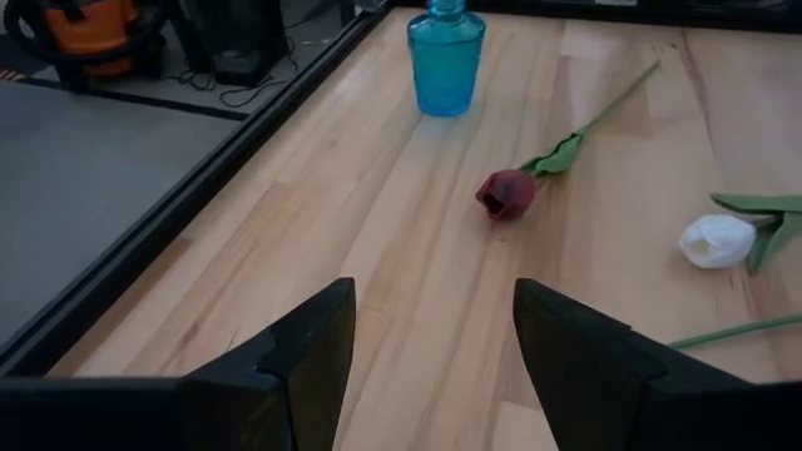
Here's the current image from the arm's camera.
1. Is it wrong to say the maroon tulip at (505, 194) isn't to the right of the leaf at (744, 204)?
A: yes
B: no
B
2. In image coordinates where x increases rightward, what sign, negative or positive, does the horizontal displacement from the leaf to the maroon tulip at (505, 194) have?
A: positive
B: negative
B
